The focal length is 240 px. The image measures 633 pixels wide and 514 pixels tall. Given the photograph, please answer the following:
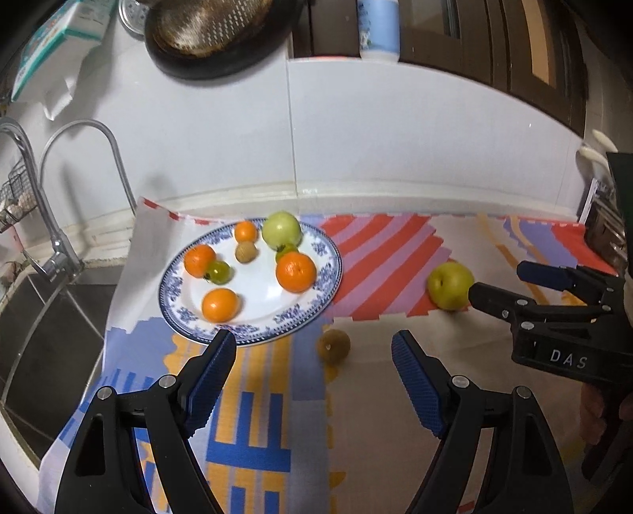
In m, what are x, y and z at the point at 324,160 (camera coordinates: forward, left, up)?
(0.325, -0.015, 0.156)

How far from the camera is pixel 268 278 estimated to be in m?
0.270

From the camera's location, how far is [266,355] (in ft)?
0.643

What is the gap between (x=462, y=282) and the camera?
0.196m

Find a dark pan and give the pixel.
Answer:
(213, 36)

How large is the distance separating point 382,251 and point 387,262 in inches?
0.93

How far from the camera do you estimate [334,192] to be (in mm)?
353

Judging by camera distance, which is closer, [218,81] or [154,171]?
[218,81]

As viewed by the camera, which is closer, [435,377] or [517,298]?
[435,377]

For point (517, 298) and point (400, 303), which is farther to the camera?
point (400, 303)

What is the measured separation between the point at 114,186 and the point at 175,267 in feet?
0.825

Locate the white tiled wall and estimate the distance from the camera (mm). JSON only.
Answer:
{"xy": [395, 138], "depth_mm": 300}

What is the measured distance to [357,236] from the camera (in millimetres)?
332

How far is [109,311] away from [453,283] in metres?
0.404

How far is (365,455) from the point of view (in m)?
0.127

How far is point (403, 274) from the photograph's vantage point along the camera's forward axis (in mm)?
266

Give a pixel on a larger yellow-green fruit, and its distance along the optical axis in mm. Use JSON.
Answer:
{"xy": [450, 285], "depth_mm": 199}

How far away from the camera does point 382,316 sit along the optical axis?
0.732 ft

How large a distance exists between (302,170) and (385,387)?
29.8cm

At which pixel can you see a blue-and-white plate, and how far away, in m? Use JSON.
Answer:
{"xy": [329, 273], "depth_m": 0.258}

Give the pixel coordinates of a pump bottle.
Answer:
(378, 27)

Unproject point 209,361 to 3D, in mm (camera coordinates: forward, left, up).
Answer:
(83, 40, -36)

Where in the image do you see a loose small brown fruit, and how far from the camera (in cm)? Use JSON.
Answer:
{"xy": [334, 344], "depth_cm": 17.8}
